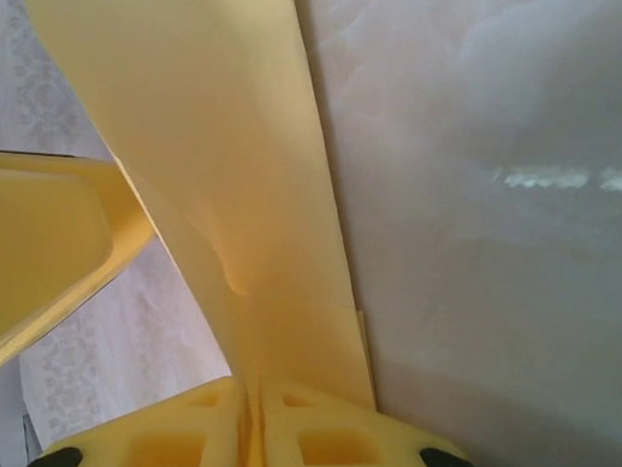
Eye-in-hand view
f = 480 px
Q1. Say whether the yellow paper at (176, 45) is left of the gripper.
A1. Yes

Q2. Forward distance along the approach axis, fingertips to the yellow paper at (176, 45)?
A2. 2 in

